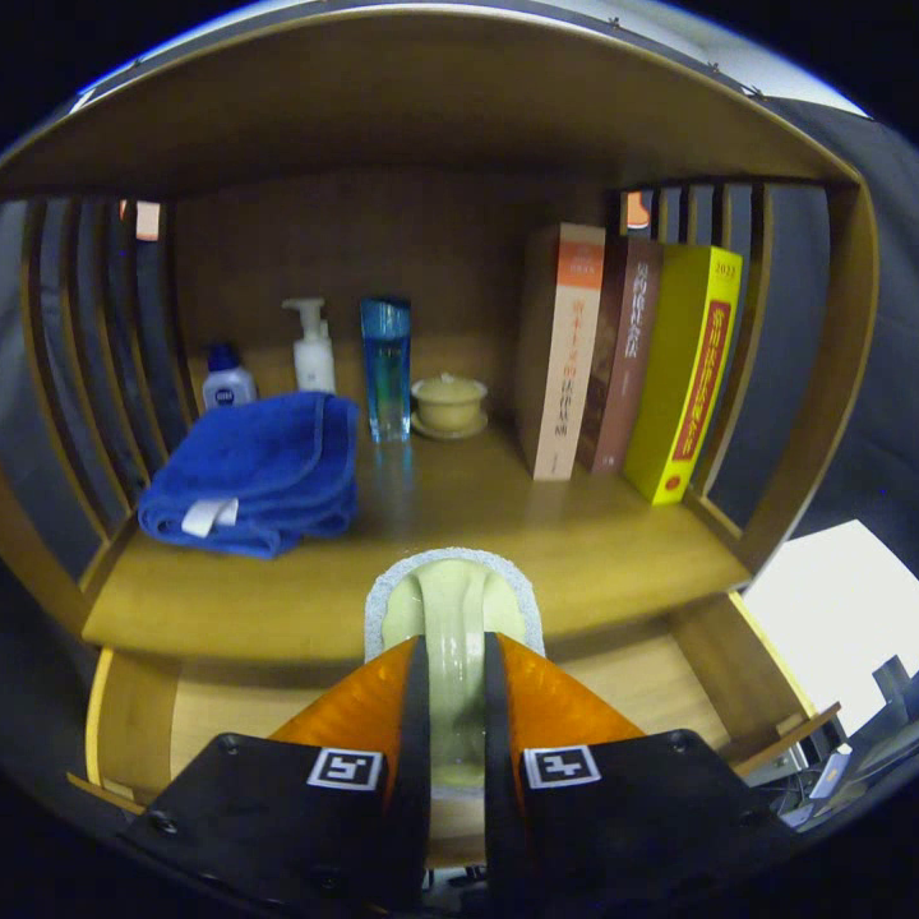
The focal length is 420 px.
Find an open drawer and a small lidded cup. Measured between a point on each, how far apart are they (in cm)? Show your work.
Open drawer: at (647, 677), depth ≈ 33.0 cm
Small lidded cup: at (448, 405), depth ≈ 45.9 cm
Difference in the image plane ≈ 36.9 cm
Depth difference = 45.9 - 33.0 = 12.9 cm
Distance = √(difference in the image plane² + depth difference²) = √(36.9² + 12.9²) = 39.1 cm
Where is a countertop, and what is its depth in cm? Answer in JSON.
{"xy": [342, 587], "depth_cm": 28.8}
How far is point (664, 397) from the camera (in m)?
0.348
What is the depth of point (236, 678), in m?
0.304
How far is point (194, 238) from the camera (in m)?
0.348
